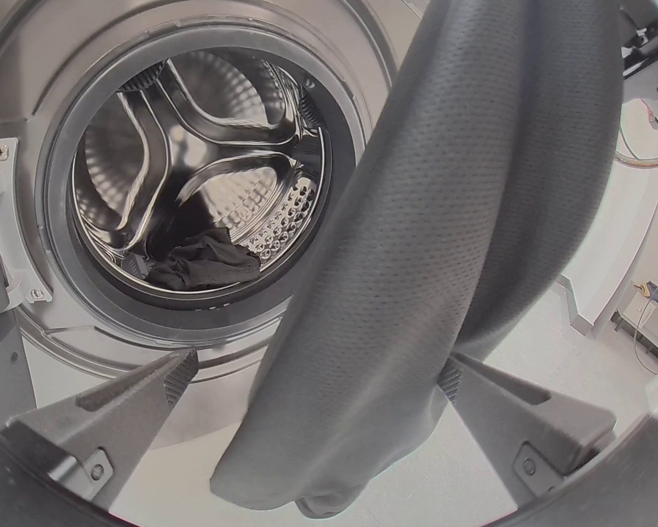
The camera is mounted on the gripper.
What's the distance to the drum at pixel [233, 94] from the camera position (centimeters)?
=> 36.9 cm
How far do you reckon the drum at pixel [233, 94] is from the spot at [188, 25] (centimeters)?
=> 33.7 cm
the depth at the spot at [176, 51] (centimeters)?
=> 9.8 cm
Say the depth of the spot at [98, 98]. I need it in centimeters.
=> 8.6 cm
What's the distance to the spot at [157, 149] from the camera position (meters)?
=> 0.321 m
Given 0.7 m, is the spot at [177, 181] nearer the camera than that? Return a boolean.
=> True
